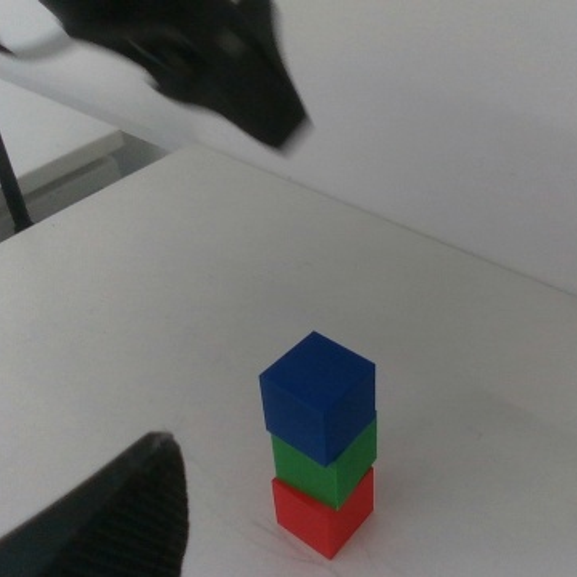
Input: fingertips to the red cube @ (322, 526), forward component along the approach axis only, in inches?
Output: Approx. 11.7in
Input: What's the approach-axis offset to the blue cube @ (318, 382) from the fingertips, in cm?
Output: Approx. 27.2cm
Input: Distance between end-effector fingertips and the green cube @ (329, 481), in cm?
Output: Approx. 34.4cm
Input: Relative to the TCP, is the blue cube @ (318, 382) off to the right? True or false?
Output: False
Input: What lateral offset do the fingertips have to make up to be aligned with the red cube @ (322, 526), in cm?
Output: Left 4.0cm
